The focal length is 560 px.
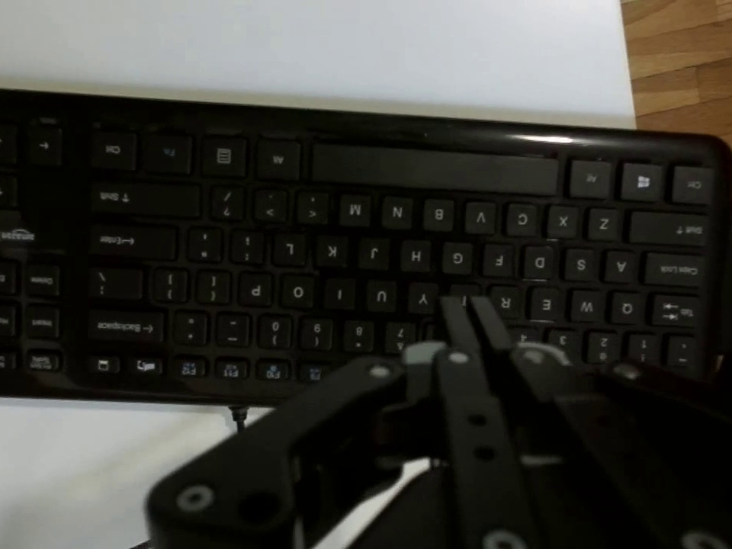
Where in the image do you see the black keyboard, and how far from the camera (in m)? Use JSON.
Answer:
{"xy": [356, 228], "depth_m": 0.252}

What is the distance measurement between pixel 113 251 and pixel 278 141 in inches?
3.44

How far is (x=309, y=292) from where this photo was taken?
251 millimetres

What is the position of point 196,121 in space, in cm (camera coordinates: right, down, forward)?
(-7.5, -6.8, 24.7)

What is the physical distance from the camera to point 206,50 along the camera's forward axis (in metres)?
0.253

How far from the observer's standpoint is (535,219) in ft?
0.831

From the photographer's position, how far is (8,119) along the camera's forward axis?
9.49 inches

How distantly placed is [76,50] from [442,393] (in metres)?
0.237

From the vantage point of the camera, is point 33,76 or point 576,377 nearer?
point 576,377

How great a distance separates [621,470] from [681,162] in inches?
8.53

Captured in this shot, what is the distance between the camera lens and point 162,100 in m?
0.245

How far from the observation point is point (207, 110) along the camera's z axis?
24.7 centimetres

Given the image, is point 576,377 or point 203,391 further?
point 203,391

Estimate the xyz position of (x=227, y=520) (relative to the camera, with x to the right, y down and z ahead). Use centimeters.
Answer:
(-2.1, 3.7, 8.3)

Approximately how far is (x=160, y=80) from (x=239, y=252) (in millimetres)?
87

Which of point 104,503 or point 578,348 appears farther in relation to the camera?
point 104,503

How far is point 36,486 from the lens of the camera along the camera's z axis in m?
0.283

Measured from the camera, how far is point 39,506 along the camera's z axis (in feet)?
0.935
